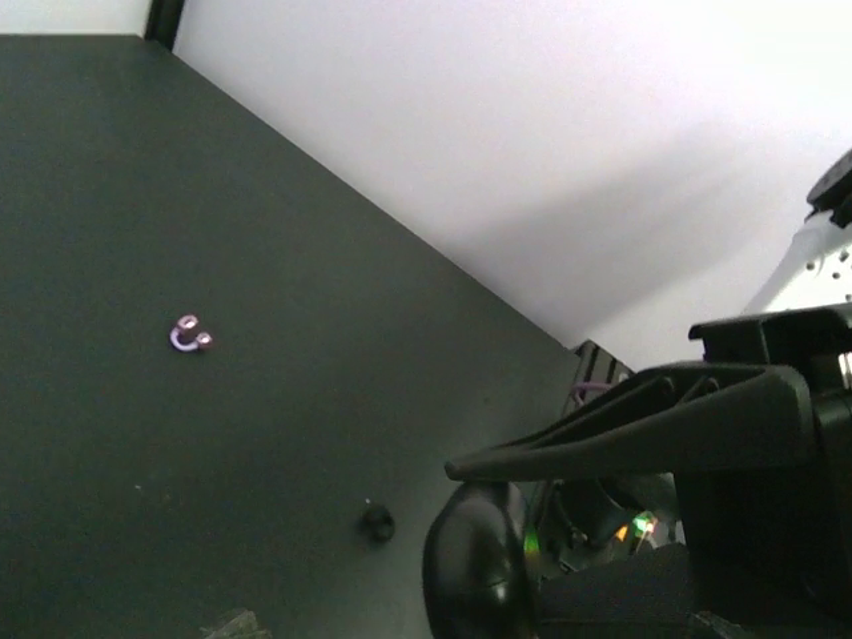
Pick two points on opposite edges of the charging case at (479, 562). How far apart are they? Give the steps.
True span ≈ 2.4 cm
Edges: (423, 567), (524, 558)
Span in the image = √((524 - 423)² + (567 - 558)²) = 101 px
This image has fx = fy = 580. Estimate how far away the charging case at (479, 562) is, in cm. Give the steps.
Depth = focal length × true span / span in the image = 580 × 2.4 / 101 = 13.8 cm
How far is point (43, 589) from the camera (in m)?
0.294
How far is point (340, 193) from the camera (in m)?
0.730
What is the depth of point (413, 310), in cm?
63.5
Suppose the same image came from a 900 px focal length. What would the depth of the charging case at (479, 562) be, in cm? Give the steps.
Depth = focal length × true span / span in the image = 900 × 2.4 / 101 = 21.4 cm
